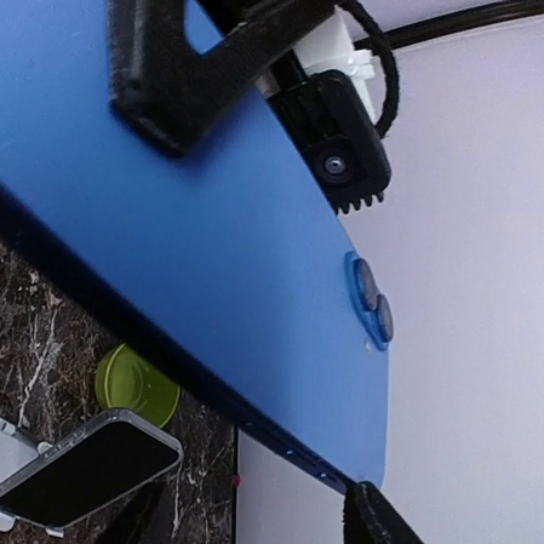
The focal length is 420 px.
Seen from the wrist camera, the lime-green bowl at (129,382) is offset from the fingertips by 15.7 centimeters left.
Compared with the fingertips, the phone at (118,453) sits off to the side by 9.2 centimeters left.
